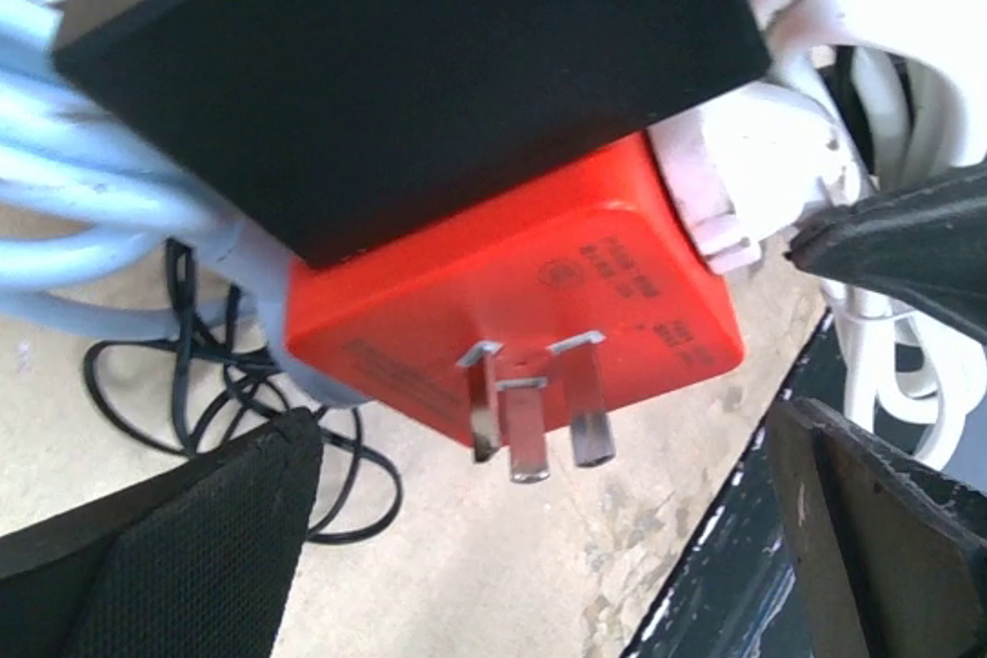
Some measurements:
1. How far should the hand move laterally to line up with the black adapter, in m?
0.015 m to the left
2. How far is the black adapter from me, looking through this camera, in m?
0.082 m
